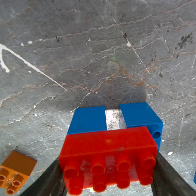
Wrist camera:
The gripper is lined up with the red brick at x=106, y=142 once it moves three millimetres to the left and twenty-six millimetres up.
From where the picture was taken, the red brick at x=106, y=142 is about seventy-six millimetres away.
